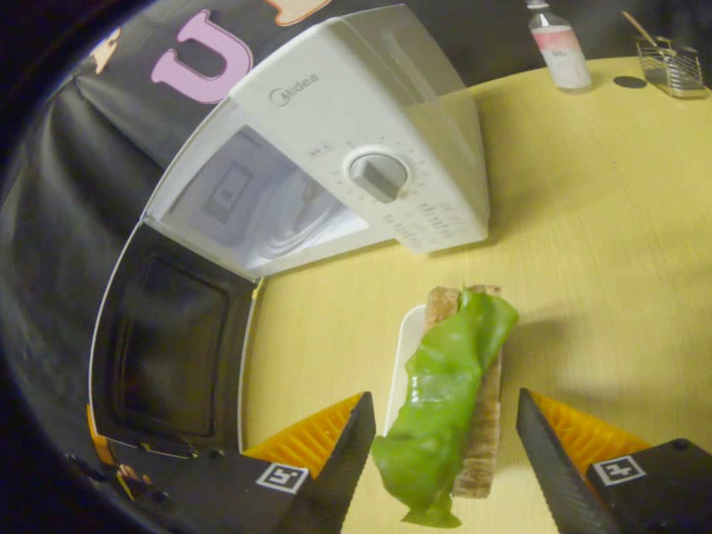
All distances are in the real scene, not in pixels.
Work out how far the point at (515, 174) is from the point at (202, 332). Tell me briefly.
About 0.479 metres apart.
Give me the range from the camera to the point at (477, 155). Tell me briefly.
I'd say 0.276 metres.
Is the distance from the camera to the point at (202, 332) smaller than the distance from the camera to the point at (560, 161)? Yes or no?
no
Which is nearer to the camera, would you say: the point at (432, 161) or the point at (515, 174)? Tell me briefly.
The point at (432, 161) is nearer.
Tell me the distance from the viewpoint to the point at (656, 183). Tell me briefly.
About 0.156 metres.
